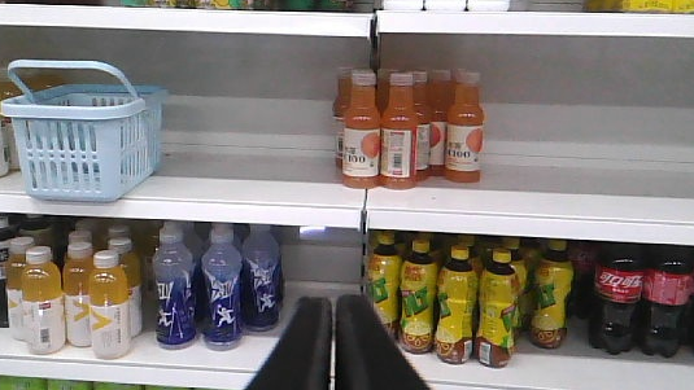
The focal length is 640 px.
Distance, the basket at (88,144) to the red label at (622,286)? Answer in cm.
Answer:
90.9
will need to grip the red-labelled bottle at (362,119), how wide is it
Answer in cm.
Answer:
5.7
Which is farther from the spot the photo was taken from, the red label at (622,286) or the basket?
Answer:
red label
Find the depth of the red-labelled bottle at (362,119). Answer in cm.
Answer:
107.0
Check the length of the red-labelled bottle at (362,119). Answer in cm.
Answer:
19.7
